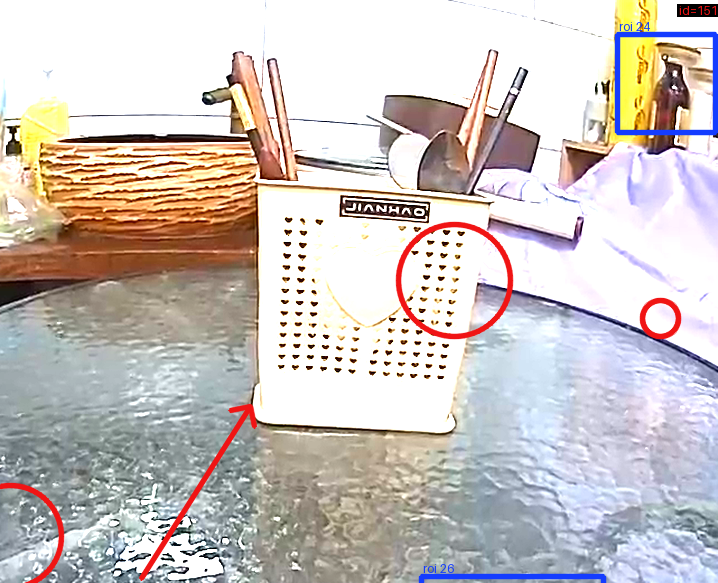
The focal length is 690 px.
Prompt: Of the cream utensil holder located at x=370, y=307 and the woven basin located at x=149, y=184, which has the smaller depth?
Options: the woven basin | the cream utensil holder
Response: the cream utensil holder

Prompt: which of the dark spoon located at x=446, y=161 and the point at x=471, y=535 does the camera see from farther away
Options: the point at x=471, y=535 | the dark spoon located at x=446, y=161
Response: the dark spoon located at x=446, y=161

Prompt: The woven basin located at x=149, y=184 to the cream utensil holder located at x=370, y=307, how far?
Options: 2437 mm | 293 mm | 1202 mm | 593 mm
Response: 593 mm

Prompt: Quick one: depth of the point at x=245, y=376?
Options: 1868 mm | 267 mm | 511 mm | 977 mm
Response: 511 mm

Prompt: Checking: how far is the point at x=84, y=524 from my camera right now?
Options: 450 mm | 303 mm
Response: 303 mm

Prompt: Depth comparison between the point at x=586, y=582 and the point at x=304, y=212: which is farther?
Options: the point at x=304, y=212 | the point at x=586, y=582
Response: the point at x=304, y=212

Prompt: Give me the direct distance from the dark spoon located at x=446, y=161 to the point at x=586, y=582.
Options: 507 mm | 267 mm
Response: 267 mm

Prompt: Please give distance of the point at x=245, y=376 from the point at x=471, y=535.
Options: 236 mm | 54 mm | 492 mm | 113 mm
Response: 236 mm

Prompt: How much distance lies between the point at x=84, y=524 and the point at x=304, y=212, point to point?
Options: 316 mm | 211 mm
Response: 211 mm

